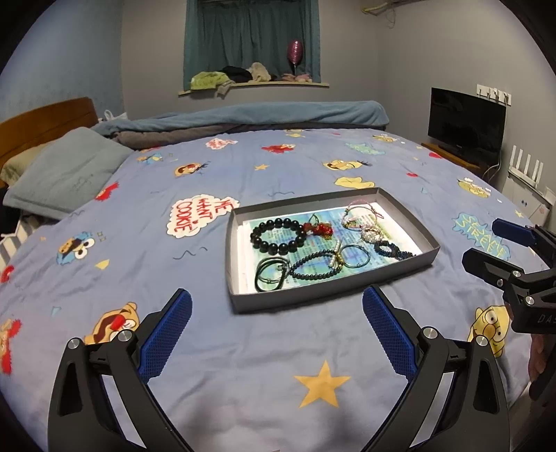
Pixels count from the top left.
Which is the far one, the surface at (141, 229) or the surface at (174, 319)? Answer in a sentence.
In terms of distance to the camera, between the surface at (141, 229) and the surface at (174, 319) the larger belongs to the surface at (141, 229).
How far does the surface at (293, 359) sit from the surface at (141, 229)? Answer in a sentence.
Measured in 3D, the distance from the surface at (141, 229) to the surface at (293, 359) is 37.2 cm.
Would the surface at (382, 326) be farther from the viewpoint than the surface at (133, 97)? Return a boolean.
False
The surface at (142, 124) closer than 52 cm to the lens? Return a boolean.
False
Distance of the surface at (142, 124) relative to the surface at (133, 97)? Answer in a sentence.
The vector from the surface at (133, 97) to the surface at (142, 124) has a length of 129.9 cm.
